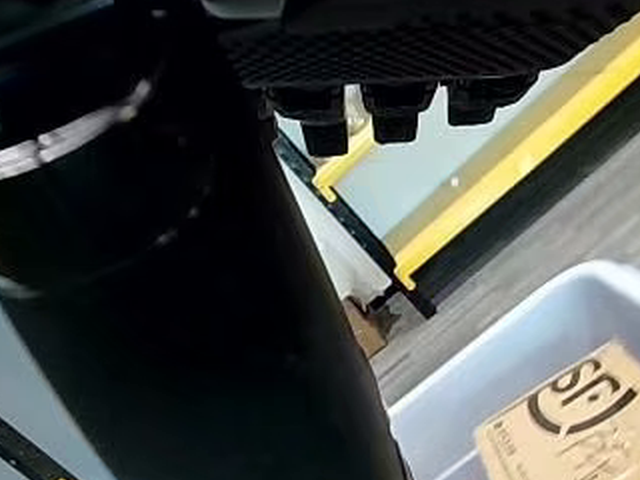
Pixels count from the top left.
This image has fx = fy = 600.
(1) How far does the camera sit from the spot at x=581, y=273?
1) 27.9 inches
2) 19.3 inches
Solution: 2
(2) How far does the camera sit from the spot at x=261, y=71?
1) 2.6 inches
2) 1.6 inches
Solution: 1
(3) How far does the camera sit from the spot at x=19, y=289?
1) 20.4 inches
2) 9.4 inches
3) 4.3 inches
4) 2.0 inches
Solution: 4
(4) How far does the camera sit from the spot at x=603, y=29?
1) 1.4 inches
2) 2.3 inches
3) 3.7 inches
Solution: 2
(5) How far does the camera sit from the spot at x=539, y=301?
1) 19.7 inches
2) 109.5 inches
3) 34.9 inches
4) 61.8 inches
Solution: 1
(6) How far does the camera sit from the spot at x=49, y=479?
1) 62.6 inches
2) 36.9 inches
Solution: 2
